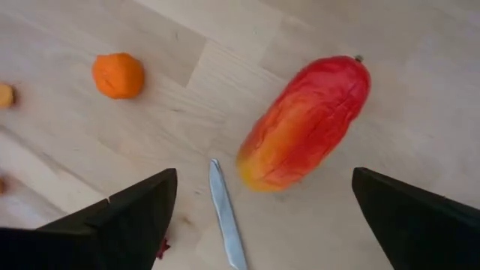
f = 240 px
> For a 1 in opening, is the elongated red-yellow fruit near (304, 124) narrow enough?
no
